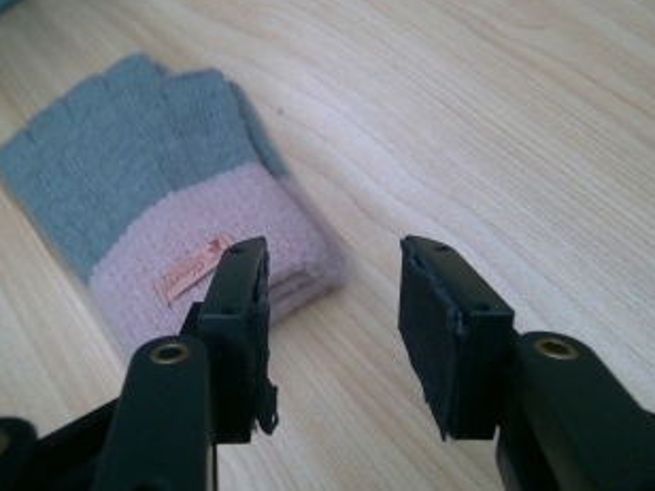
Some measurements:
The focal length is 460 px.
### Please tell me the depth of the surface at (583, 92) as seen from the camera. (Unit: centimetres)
21.4 centimetres

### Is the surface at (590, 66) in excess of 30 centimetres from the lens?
no

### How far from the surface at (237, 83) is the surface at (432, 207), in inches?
4.4 inches

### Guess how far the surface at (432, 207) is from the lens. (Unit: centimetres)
19.9 centimetres

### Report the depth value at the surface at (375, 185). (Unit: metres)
0.204 metres

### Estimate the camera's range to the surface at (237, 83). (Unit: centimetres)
22.2 centimetres

